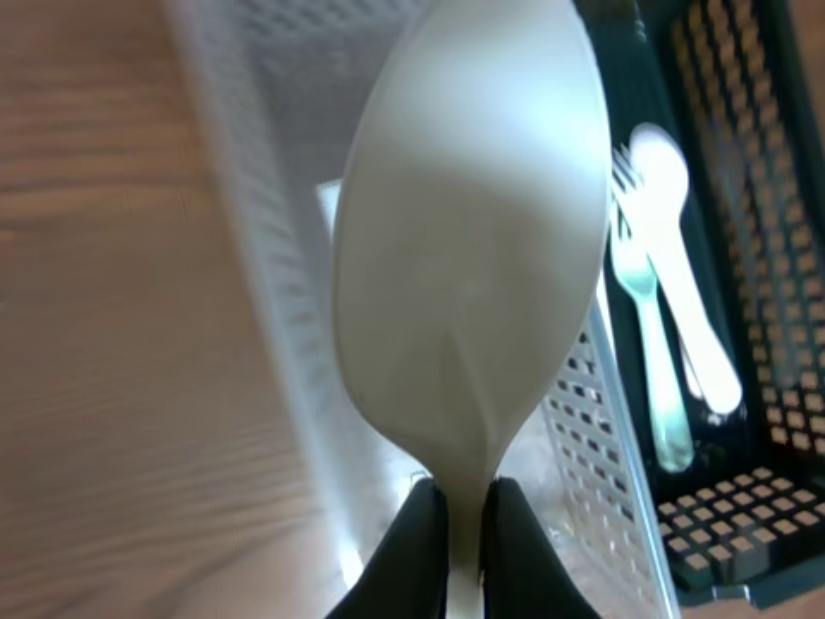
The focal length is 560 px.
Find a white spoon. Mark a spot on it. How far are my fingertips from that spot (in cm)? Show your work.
Where the fingertips would meet: at (452, 508), depth ≈ 9.5 cm
White spoon: at (653, 205), depth ≈ 31.3 cm
Ahead = object depth − fingertip depth = 31.3 − 9.5 = 21.8 cm
Right of the fingertips ≈ 11.1 cm
Down from the fingertips ≈ -9.3 cm
Distance = √(ahead² + right² + down²) = √(21.8² + 11.1² + (-9.3)²) = 26.2 cm
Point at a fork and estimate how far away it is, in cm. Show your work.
Position in the image: (635, 274)
Opposite edges: (620, 209), (680, 470)
Apparent size = √((680 − 620)² + (470 − 209)²) = 268 px
Real size ≈ 15.3 cm
Depth = focal length × real size ÷ apparent size = 560 × 15.3 ÷ 268 = 32.0 cm
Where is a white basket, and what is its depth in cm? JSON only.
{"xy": [284, 54], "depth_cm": 29.2}
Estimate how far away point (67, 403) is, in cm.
27.9
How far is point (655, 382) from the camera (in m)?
0.316
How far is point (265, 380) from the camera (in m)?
0.294
